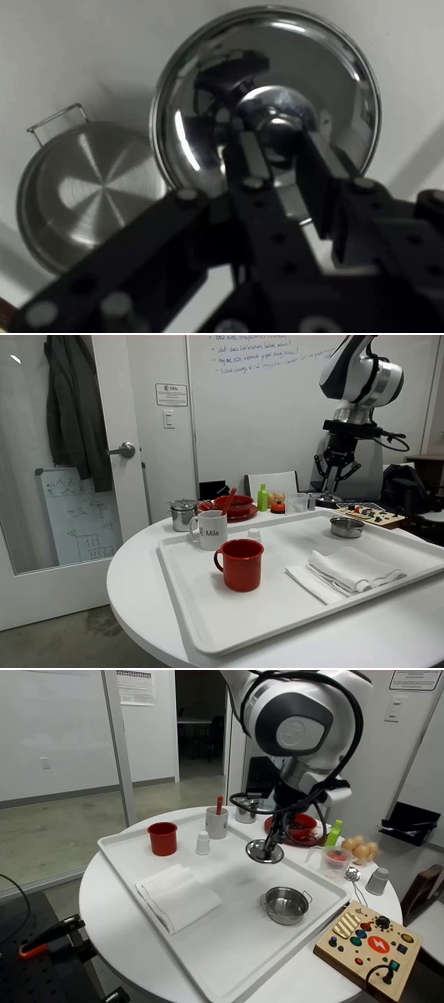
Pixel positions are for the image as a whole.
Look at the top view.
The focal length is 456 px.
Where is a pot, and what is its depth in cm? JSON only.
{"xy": [89, 193], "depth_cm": 30.0}
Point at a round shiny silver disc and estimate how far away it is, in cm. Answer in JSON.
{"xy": [294, 56], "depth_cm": 19.0}
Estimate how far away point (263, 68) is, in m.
0.188
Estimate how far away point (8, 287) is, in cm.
28.4
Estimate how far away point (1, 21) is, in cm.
27.8
